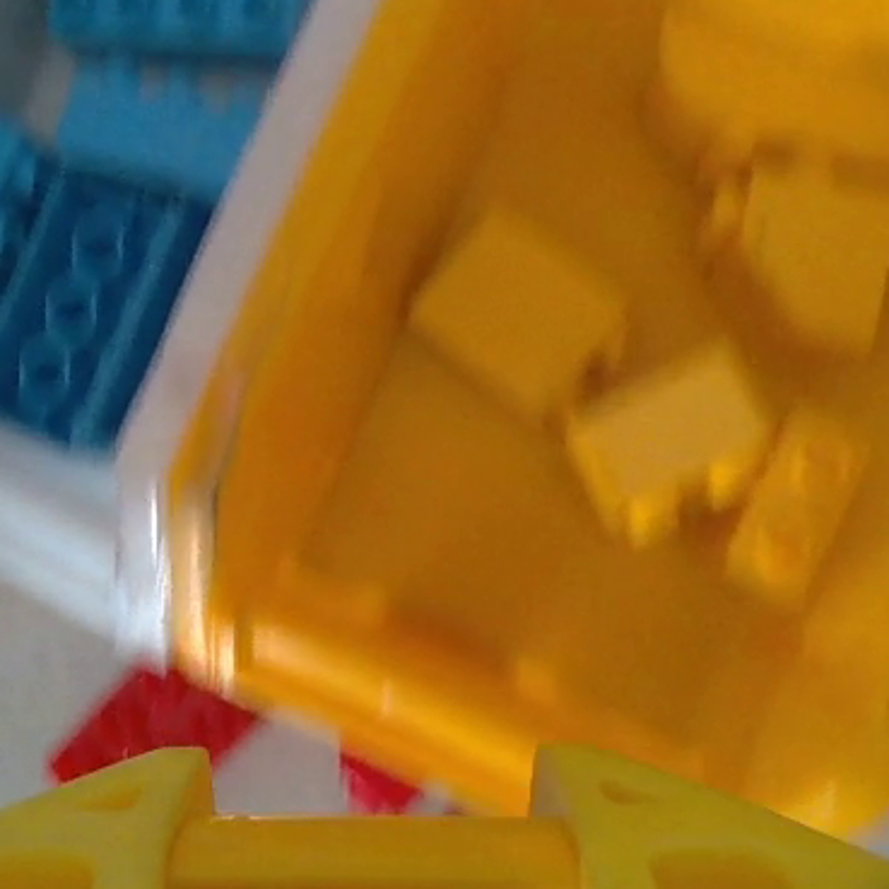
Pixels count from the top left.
In photo terms, if a rope tied to the red lego @ (155, 711) is pulled leftwards, does the red lego @ (155, 711) move away from the centre or toward the centre?
Answer: away from the centre
Starting at the yellow brick @ (514, 309) in the picture, which horizontal direction leads away from the red lego @ (155, 711), right or left?
Answer: right
